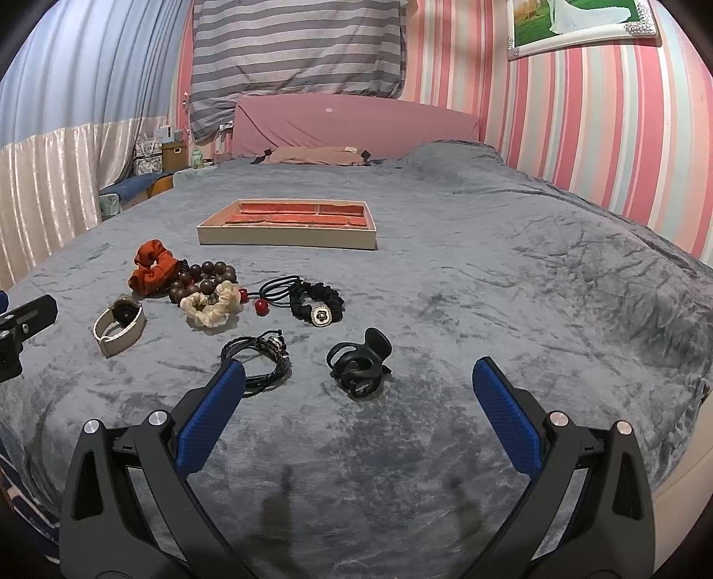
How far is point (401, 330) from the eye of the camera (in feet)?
0.99

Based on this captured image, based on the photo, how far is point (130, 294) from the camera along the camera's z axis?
0.987 feet

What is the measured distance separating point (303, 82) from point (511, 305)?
2.21 meters

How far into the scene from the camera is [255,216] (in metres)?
0.62

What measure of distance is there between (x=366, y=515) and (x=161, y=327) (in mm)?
279

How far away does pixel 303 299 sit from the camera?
0.33 m

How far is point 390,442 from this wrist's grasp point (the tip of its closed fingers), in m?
0.10

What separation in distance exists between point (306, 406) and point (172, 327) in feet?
0.60

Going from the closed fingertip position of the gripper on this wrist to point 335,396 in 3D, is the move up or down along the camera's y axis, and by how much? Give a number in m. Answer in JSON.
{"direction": "down", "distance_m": 0.057}

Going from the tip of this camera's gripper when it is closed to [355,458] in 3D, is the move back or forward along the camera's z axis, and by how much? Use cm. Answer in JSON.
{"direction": "forward", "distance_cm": 3.5}

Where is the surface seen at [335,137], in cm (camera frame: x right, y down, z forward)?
(-16.2, -111.6, 190.5)

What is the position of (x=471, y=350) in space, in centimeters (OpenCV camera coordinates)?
(12.6, 7.4, 27.8)

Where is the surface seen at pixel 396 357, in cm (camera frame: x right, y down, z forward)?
(3.9, 7.3, 26.4)

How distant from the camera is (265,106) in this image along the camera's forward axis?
1770 mm

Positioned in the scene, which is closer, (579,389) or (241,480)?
(241,480)

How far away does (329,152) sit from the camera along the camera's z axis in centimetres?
181.6

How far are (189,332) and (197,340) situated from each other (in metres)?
0.02

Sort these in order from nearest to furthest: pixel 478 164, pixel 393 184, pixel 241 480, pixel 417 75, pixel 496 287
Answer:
pixel 241 480 → pixel 496 287 → pixel 393 184 → pixel 478 164 → pixel 417 75

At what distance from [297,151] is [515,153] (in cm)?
153.2

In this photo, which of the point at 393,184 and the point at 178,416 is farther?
the point at 393,184

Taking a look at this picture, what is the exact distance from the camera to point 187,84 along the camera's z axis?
1608 mm

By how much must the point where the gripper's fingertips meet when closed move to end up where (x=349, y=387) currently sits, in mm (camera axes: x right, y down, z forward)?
(-7, 51, 91)

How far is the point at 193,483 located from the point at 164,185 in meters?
2.27

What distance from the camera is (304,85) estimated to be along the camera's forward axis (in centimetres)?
174.4

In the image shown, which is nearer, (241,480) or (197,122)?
(241,480)

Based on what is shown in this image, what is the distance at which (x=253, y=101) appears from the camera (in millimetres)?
1747

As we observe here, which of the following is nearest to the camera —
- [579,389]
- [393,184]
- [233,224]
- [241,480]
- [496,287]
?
[241,480]
